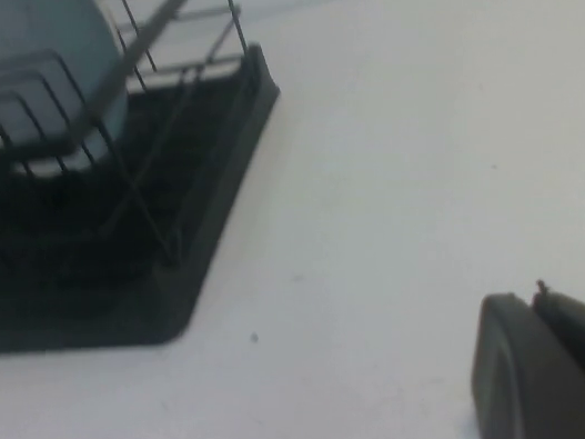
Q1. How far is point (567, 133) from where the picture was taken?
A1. about 0.426 metres

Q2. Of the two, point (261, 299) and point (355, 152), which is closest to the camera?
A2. point (261, 299)

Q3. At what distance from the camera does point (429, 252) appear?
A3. about 0.375 metres

